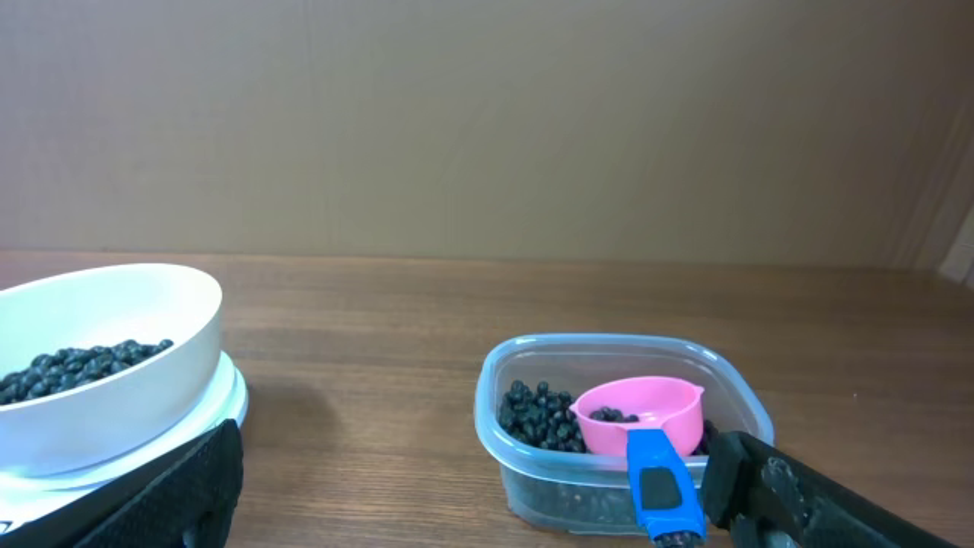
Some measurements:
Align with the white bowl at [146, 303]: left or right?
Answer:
Confirmed: left.
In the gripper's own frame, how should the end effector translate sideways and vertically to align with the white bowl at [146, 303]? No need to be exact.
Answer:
In the gripper's frame, pointing the fingers straight at the white bowl at [146, 303] calls for a shift of 0.26 m left and 0.11 m down.
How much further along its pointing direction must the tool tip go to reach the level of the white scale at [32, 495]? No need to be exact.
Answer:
0.12 m in the pointing direction.
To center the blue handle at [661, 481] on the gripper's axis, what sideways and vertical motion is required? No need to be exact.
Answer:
To line the gripper up with the blue handle at [661, 481] in its own frame, it should move 0.07 m right and 0.09 m down.
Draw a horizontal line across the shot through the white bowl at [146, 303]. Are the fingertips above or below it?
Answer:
In the shot, the fingertips are below the white bowl at [146, 303].
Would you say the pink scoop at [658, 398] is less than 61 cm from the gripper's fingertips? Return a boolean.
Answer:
True
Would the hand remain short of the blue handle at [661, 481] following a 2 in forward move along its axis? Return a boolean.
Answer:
True
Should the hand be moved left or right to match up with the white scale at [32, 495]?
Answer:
Left, I think.
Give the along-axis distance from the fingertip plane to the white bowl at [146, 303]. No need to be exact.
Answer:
Approx. 0.26 m.
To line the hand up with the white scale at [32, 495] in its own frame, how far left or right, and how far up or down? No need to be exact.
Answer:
The gripper should go 0.25 m left and 0.15 m down.
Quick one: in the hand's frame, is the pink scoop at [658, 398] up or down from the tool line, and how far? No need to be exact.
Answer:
The gripper's vertical error to the pink scoop at [658, 398], expressed in its own frame, is 0.14 m down.
